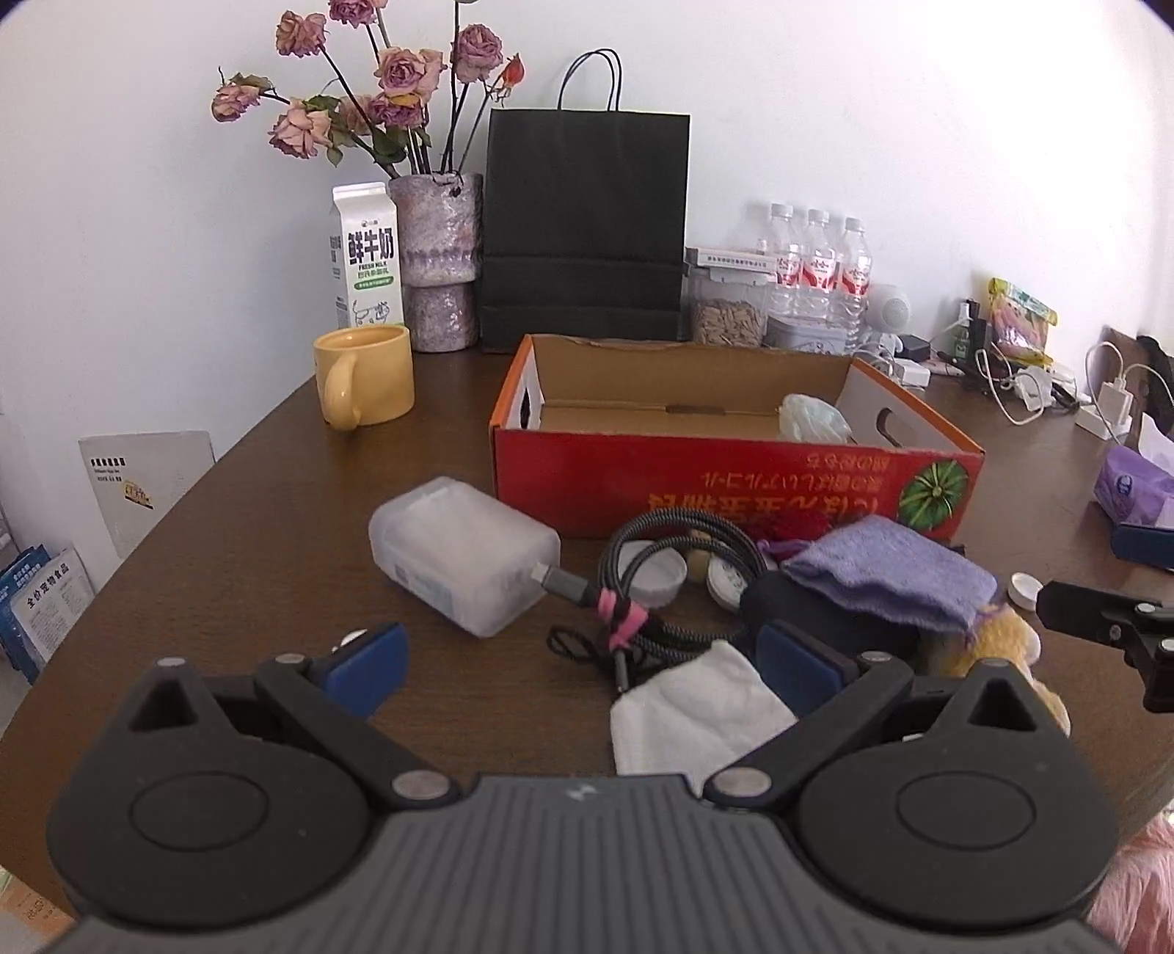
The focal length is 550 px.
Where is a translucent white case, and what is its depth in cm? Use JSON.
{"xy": [463, 555], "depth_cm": 24.9}
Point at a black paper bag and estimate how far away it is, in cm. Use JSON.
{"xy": [584, 227], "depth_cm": 62.5}
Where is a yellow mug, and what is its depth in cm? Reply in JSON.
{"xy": [364, 375], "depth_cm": 45.0}
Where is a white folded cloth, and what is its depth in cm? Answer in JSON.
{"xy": [697, 707], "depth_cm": 19.6}
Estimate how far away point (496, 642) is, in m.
0.254
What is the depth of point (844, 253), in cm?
71.3
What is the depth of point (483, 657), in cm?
24.5
